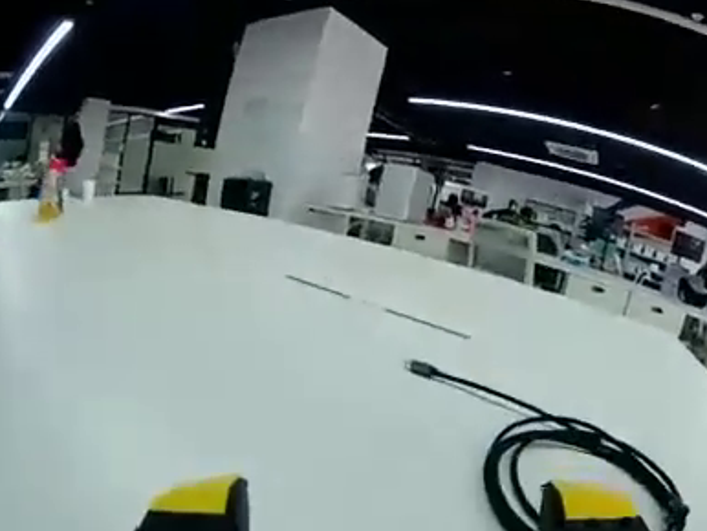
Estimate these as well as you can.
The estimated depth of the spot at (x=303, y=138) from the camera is 316 centimeters.
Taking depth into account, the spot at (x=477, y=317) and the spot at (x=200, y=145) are 396 centimeters apart.
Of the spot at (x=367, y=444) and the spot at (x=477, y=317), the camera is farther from the spot at (x=477, y=317).
